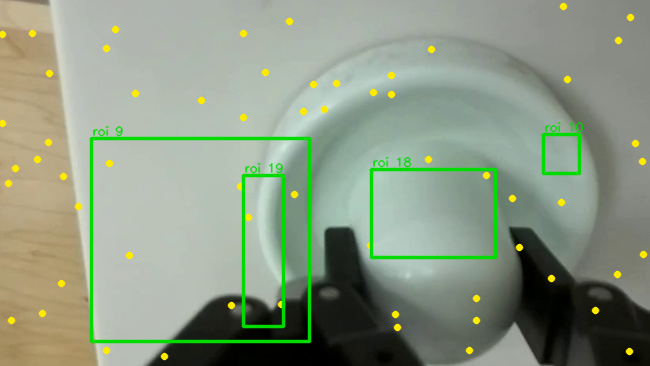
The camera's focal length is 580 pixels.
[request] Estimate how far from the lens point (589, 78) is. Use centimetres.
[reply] 16.5cm
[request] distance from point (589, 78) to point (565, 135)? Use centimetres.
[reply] 2.2cm
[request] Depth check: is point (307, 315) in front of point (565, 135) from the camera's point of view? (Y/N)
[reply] Y
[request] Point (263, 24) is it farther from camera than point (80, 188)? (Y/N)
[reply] N
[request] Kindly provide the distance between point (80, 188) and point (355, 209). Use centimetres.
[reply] 9.0cm
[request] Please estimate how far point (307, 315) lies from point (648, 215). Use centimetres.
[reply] 13.1cm
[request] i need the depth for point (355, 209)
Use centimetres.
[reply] 16.4cm
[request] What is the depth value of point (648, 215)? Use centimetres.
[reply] 18.9cm
